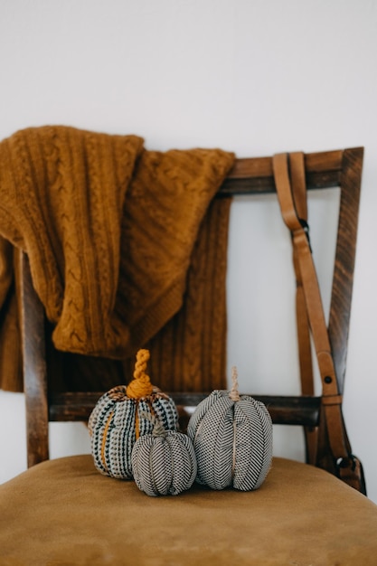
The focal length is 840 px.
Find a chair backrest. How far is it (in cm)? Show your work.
Pixel: (278, 405)
Opposite edges: (28, 413), (356, 218)
Size in pixels = sqrt((356 - 28)^2 + (413 - 218)^2) = 382 px
True size: about 50.8 cm
Depth = focal length * true size / size in pixels = 840 * 50.8 / 382 = 111.7 cm
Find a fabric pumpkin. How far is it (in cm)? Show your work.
Pixel: (127, 420)
Opposite edges: (99, 471), (148, 352)
Size in pixels = sqrt((148 - 99)^2 + (471 - 352)^2) = 129 px
True size: about 15.0 cm
Depth = focal length * true size / size in pixels = 840 * 15.0 / 129 = 97.7 cm
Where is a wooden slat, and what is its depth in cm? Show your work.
Pixel: (190, 400)
Opposite edges: (51, 403), (317, 409)
Size in pixels = sqrt((317 - 51)^2 + (409 - 403)^2) = 266 px
True size: about 34.9 cm
Depth = focal length * true size / size in pixels = 840 * 34.9 / 266 = 110.2 cm
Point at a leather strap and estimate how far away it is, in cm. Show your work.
Pixel: (314, 313)
Opposite edges: (284, 155), (352, 484)
Size in pixels = sqrt((352 - 284)^2 + (484 - 155)^2) = 336 px
True size: about 44.4 cm
Depth = focal length * true size / size in pixels = 840 * 44.4 / 336 = 111.0 cm
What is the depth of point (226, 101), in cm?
123.6
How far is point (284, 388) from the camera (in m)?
1.224
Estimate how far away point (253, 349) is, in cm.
122.6
